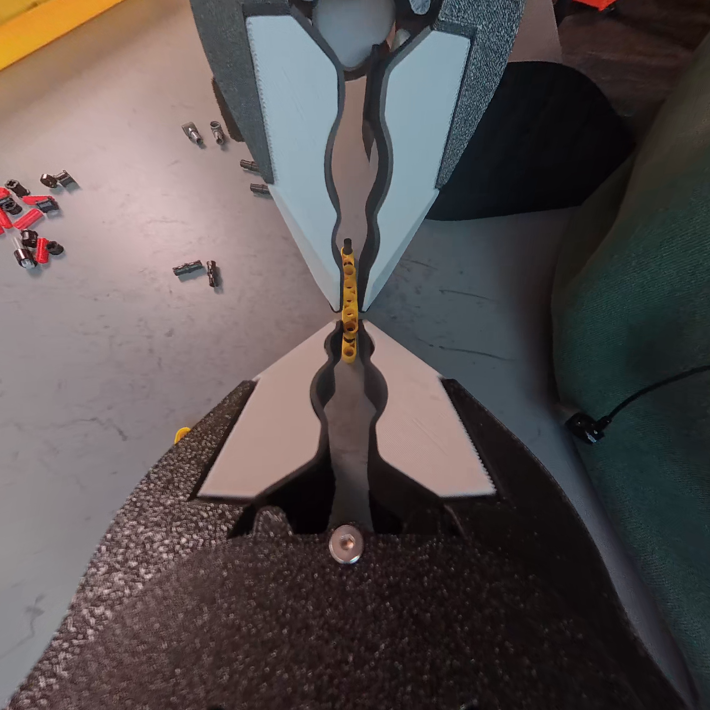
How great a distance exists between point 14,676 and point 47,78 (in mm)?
365

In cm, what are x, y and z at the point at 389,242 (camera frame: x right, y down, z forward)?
(1.5, -4.7, 12.5)

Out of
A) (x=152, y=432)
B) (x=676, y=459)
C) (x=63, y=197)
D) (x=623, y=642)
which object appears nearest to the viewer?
(x=623, y=642)

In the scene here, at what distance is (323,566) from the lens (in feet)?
0.16

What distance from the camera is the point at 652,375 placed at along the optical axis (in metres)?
0.12

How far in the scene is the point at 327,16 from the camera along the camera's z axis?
0.315 ft

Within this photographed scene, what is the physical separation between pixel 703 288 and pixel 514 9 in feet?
0.35

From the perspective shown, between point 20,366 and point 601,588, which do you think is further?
point 20,366

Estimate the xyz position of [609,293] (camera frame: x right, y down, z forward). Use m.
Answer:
(0.108, -0.026, 0.126)

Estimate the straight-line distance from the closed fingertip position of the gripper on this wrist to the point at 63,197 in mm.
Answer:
211

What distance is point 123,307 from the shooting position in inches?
6.68

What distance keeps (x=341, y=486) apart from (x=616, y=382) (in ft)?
0.43

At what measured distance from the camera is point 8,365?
0.511 ft

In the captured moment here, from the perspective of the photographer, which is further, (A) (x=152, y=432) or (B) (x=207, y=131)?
(B) (x=207, y=131)

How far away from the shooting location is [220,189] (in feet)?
0.66

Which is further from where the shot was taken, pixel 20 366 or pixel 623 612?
pixel 20 366

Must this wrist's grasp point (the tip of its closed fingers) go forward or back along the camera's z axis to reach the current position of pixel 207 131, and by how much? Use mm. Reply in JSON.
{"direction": "forward", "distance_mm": 64}

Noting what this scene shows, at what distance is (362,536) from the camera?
0.177 ft

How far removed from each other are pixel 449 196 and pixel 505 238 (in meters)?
0.05

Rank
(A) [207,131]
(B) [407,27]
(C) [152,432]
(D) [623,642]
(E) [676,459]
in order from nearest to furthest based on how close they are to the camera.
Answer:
(D) [623,642], (B) [407,27], (E) [676,459], (C) [152,432], (A) [207,131]

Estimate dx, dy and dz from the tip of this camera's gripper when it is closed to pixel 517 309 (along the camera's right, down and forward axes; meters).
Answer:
(0.098, -0.013, 0.028)

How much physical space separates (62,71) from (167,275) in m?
0.21

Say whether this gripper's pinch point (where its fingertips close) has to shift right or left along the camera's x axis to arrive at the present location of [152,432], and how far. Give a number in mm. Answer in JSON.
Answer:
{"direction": "left", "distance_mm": 101}

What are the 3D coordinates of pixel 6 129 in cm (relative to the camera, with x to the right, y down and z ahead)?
(-24.3, -15.7, 20.8)

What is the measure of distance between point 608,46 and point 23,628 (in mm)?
2513

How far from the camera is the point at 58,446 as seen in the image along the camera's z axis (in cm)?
14.5

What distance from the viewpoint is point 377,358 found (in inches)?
4.22
